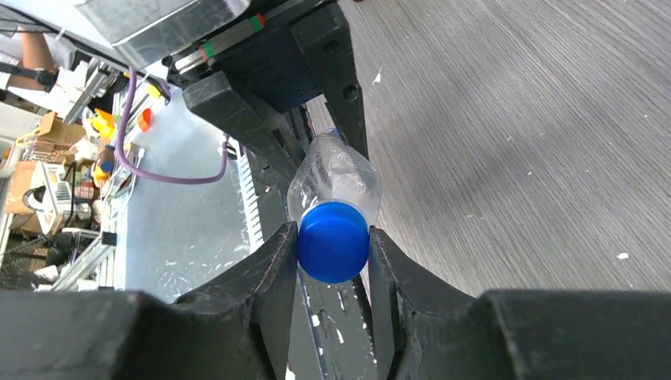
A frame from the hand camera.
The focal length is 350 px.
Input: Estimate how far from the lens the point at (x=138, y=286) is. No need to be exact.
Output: 24 in from the camera.
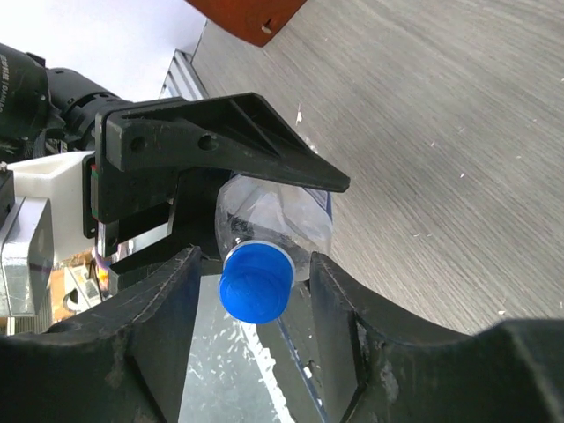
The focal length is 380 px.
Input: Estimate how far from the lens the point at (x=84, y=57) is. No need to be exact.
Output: 25 in from the camera.
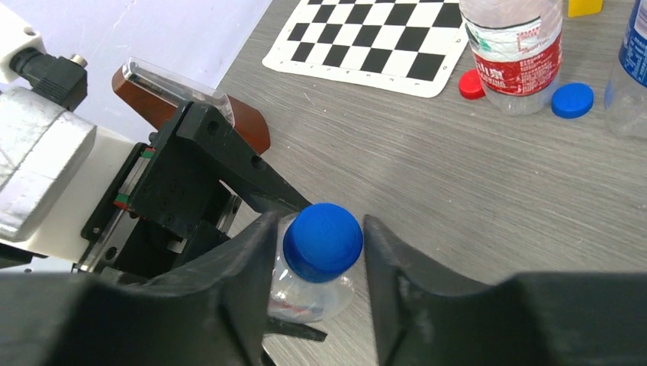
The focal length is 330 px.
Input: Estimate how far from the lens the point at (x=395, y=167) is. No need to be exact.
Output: 15 in from the camera.
